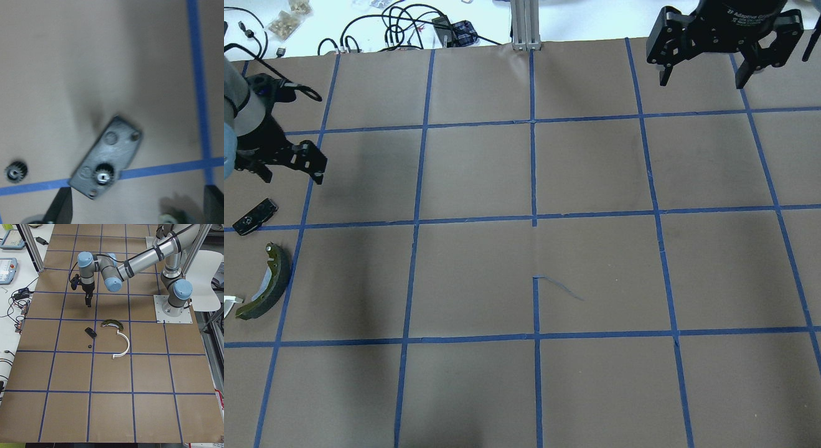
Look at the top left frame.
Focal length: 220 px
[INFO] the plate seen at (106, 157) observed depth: 0.24 metres
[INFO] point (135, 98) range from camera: 0.24 metres
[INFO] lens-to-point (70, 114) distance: 0.25 metres
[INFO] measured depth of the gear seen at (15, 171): 0.26 metres
